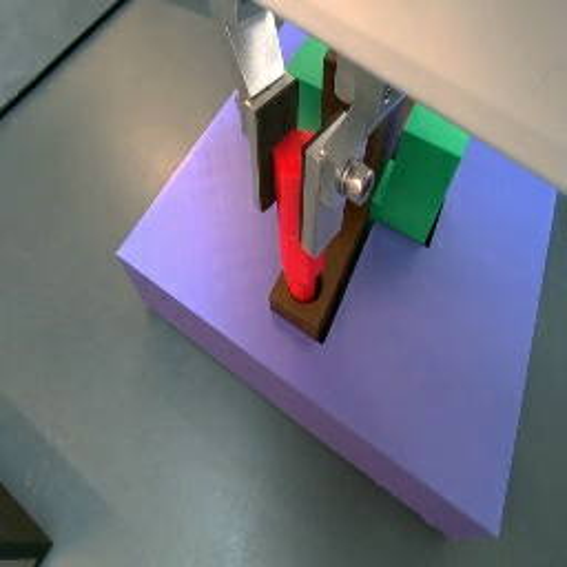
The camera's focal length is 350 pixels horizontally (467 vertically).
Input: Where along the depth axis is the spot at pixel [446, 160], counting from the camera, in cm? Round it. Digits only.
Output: 17
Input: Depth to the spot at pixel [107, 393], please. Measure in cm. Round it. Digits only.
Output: 23
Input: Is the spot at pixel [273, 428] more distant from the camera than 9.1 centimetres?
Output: yes
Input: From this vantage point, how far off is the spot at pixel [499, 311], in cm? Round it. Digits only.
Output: 19
